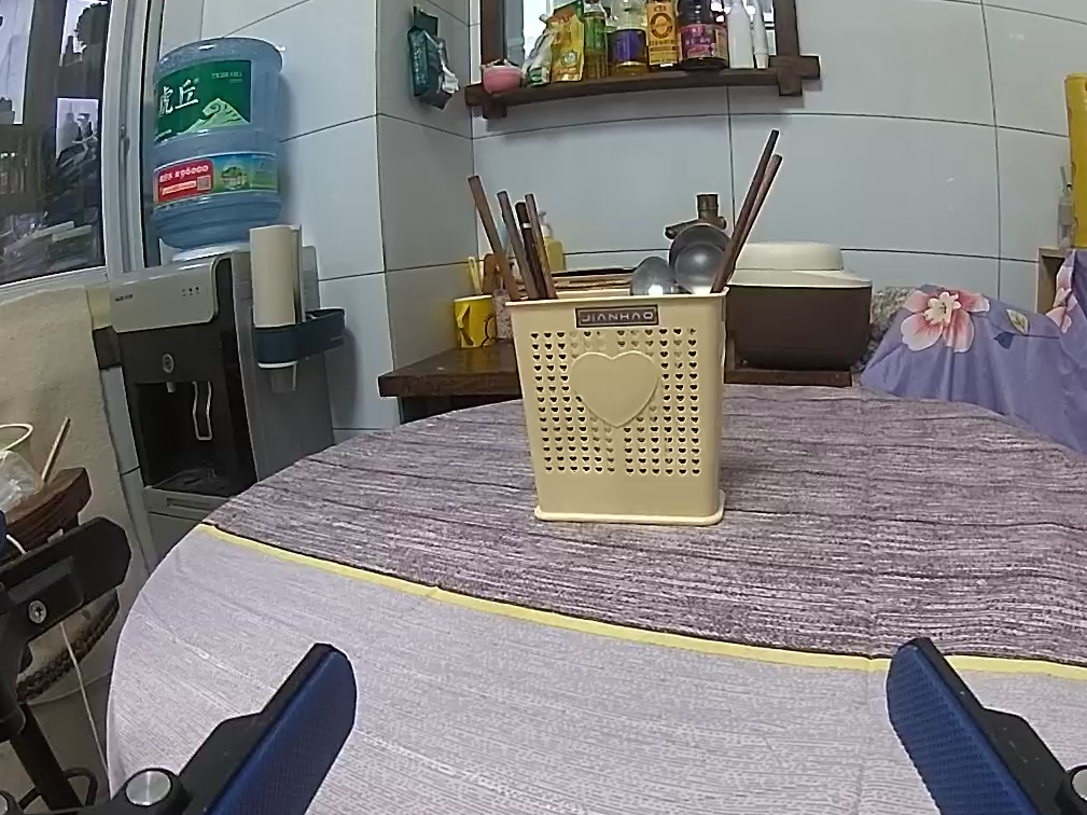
With the gripper opened to 200 mm, will the cream perforated plastic utensil holder at (622,377) fit between the fingers? Answer in JSON. -> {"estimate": true}
What's the distance to the cream perforated plastic utensil holder at (622,377) from the camera position? Use mm. Answer in JSON. -> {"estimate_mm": 424}
